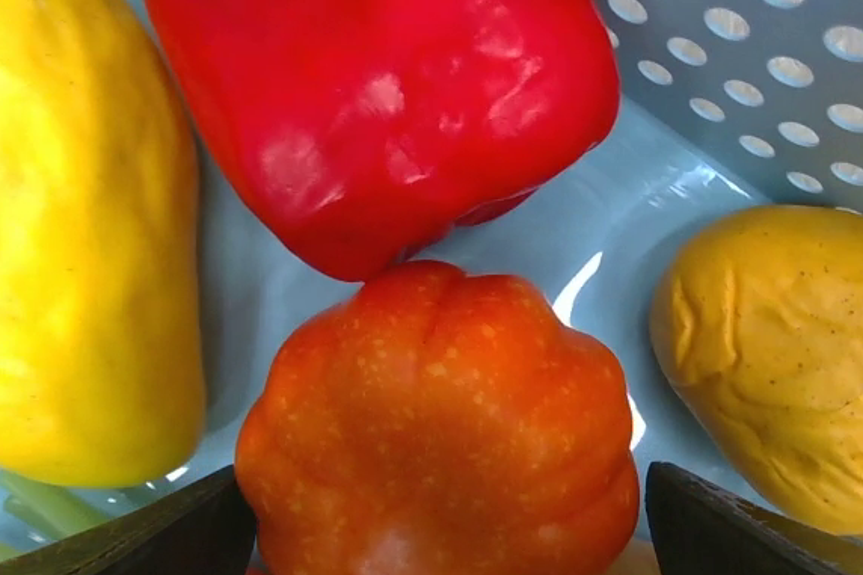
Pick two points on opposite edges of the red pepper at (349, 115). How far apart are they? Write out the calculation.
Physical span ≈ 7.1 cm
Edge pixels: (193, 115), (617, 115)
Span in pixels = 617 − 193 = 424 px
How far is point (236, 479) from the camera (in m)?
0.124
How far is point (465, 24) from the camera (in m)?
0.099
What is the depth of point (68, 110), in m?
0.112
